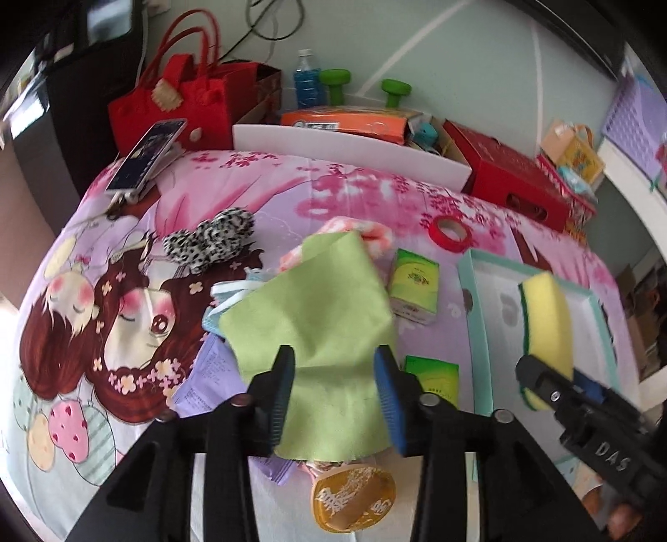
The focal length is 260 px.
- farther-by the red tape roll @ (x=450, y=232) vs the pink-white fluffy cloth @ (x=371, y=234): 10.7 centimetres
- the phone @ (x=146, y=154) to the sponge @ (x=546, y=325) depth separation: 14.0 centimetres
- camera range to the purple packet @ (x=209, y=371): 15.3 centimetres
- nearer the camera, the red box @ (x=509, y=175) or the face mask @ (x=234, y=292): the face mask
